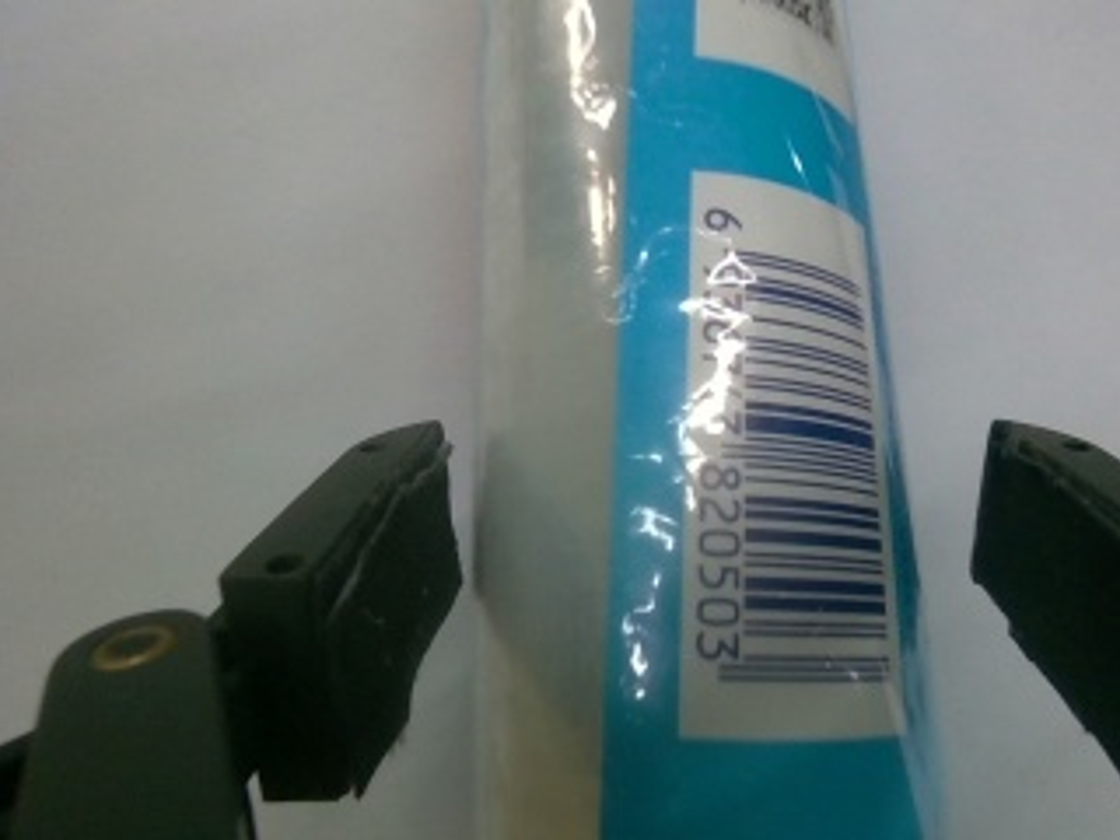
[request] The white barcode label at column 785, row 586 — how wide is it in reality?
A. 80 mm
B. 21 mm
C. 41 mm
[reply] B.
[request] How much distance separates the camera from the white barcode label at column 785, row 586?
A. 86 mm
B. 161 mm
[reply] A.
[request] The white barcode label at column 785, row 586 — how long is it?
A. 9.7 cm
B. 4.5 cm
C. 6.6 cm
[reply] C.
